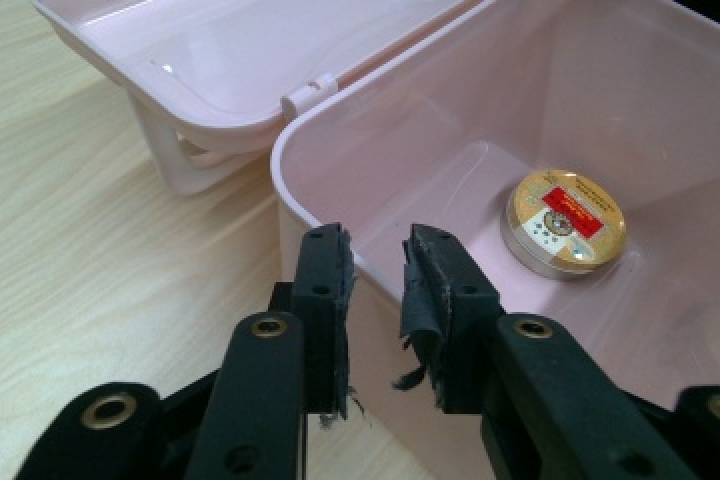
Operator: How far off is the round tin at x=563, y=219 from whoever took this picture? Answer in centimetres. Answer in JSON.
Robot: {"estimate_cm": 26.2}
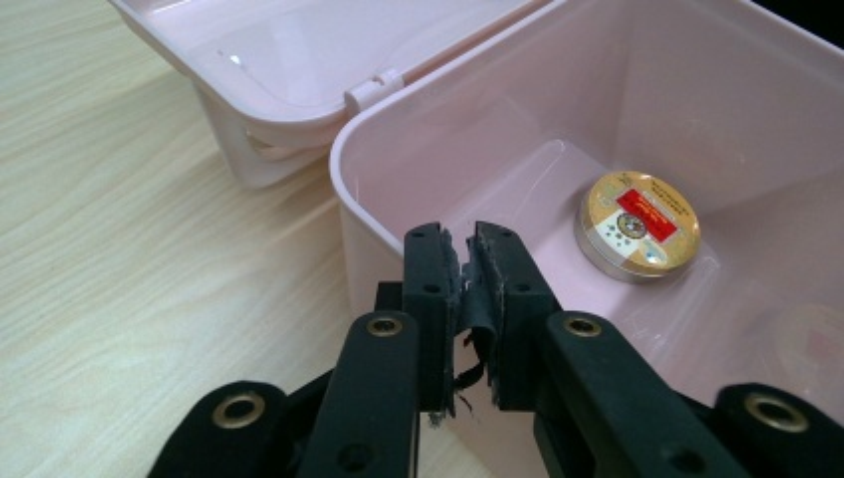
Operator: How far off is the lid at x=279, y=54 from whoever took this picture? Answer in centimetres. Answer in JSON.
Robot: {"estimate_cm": 19.4}
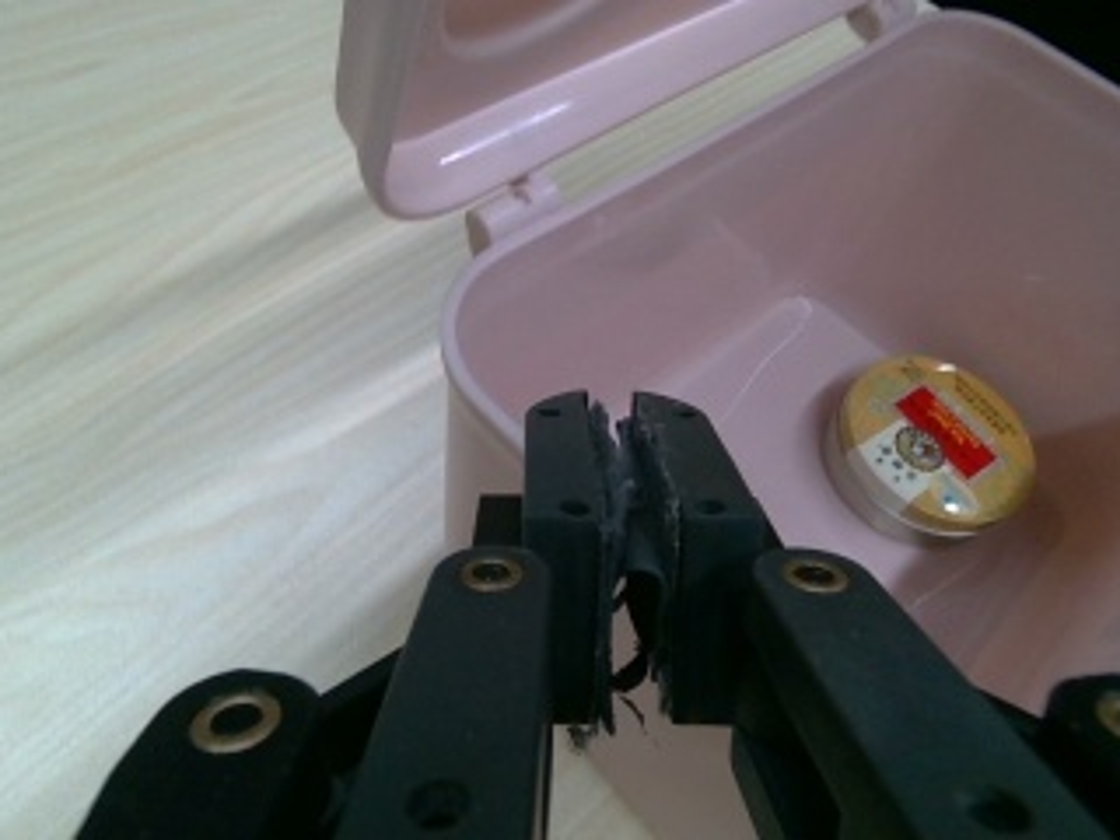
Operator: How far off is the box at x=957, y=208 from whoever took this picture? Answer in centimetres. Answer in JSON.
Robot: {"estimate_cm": 26.4}
